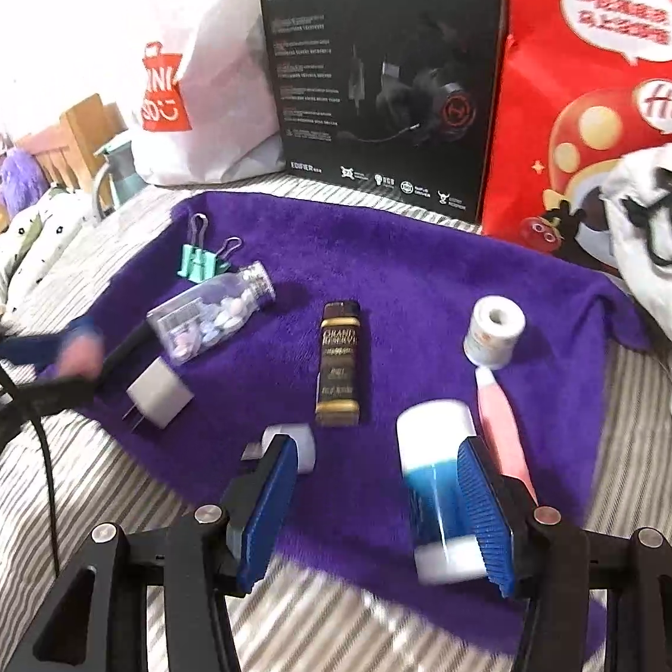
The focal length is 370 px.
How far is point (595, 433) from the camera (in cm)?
14.6
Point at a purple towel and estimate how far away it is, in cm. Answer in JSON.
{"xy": [415, 276], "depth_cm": 24.8}
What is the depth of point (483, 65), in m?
0.185
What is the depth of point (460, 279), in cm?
23.9
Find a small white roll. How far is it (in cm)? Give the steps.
Location: (497, 322)
Edges: (485, 366), (505, 297)
Size in the image = sqrt((505 - 485)^2 + (366 - 297)^2) = 72 px
Physical size ≈ 4.0 cm
Depth = focal length * physical size / size in the image = 370 * 4.0 / 72 = 20.6 cm
